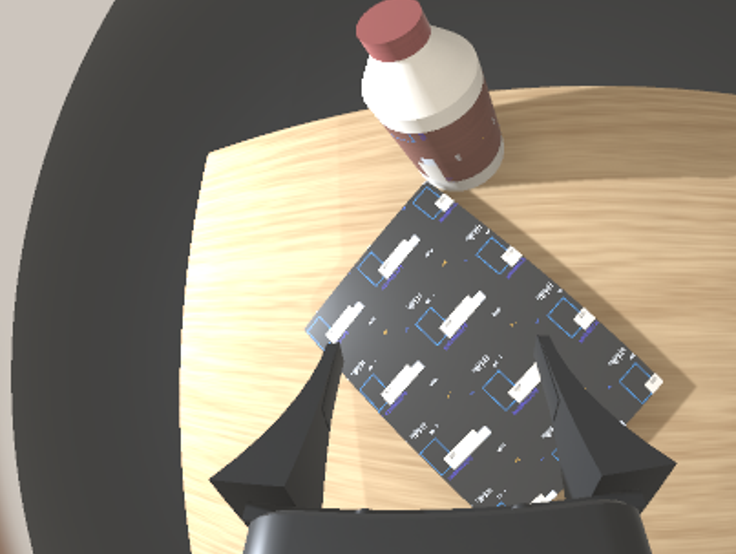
Along the viewing direction, how far away is the bottle seen at (430,95)?
172 mm.
Has the book seen at (470,350) got more than 400 mm of space between it and the camera? True or false?
False.
From the camera's viewpoint, is point (136,512) closer in than point (179,116)? True or false?
True.
Is point (430,101) at a shallower depth than point (395,415)? True or false?
True.
Point (123,222) closer than point (534,181)? True or false?
False.
Given 800 mm, is point (254,57) nearer the camera than that? True or false?
False.
